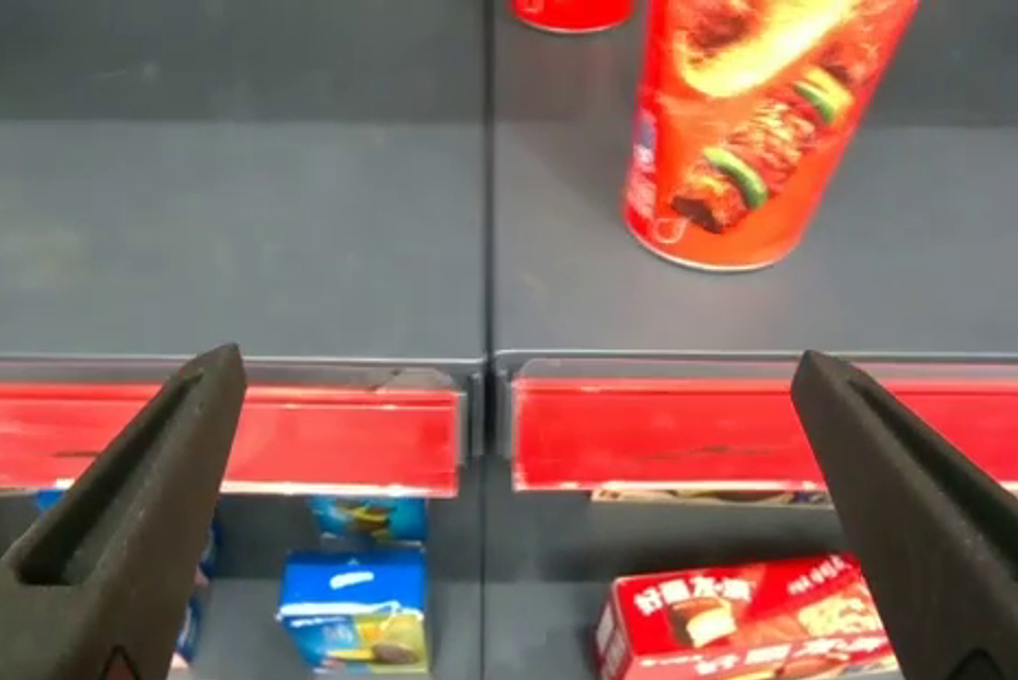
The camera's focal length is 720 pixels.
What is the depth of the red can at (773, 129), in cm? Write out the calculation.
Actual size: about 6.6 cm
Opposite edges: (637, 112), (849, 139)
Size in pixels = sqrt((849 - 637)^2 + (139 - 112)^2) = 214 px
Depth = focal length * actual size / size in pixels = 720 * 6.6 / 214 = 22.2 cm
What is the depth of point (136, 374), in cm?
23.6
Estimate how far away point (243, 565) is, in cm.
64.0
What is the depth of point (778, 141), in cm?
21.8
